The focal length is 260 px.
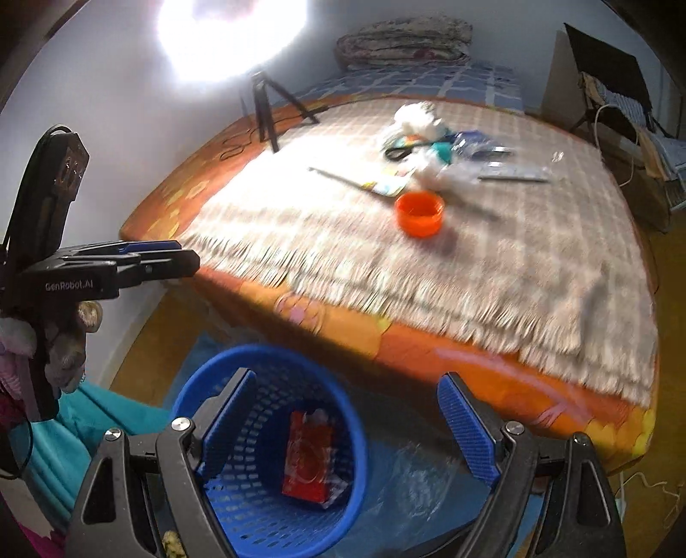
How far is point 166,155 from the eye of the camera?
2.141 ft

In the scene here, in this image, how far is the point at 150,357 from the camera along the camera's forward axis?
2.195 ft

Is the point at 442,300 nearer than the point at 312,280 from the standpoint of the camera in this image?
Yes

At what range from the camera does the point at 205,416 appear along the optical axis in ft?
0.247

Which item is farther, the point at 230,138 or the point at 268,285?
the point at 230,138

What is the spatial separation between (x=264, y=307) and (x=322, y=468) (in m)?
0.283

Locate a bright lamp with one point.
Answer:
[231,34]

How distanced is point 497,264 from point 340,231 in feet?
0.534

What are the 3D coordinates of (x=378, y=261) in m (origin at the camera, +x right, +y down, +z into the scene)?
(0.030, -0.035, 0.244)

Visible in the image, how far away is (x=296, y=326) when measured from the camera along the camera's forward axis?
0.236 meters

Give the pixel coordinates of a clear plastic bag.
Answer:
(411, 472)

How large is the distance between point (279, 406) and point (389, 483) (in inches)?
9.35

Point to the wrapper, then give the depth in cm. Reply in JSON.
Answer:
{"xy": [308, 459], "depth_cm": 36.6}

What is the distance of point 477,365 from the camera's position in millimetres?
177

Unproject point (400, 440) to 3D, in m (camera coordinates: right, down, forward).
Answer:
(0.097, 0.252, 0.414)

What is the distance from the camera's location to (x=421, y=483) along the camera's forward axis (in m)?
0.358

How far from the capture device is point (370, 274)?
0.783 ft

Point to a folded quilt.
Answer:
(403,43)

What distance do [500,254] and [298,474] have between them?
420 millimetres

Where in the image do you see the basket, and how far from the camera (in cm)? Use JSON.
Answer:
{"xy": [188, 404], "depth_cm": 27.7}

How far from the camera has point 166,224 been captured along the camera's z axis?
439 millimetres

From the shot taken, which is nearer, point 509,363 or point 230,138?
point 509,363
